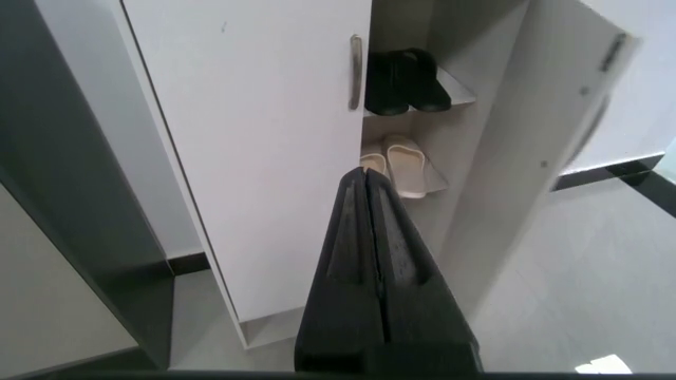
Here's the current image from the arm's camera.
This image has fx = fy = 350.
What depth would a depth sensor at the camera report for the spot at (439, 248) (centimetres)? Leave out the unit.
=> 86.0
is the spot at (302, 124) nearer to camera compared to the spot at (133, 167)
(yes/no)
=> Yes.
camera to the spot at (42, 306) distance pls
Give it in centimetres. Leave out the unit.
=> 54.7
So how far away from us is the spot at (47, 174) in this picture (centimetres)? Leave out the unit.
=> 47.5
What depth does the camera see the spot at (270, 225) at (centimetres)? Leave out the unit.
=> 55.5
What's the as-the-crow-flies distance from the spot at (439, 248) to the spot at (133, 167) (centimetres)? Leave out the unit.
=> 71.5
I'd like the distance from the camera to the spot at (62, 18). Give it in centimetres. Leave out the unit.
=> 54.0
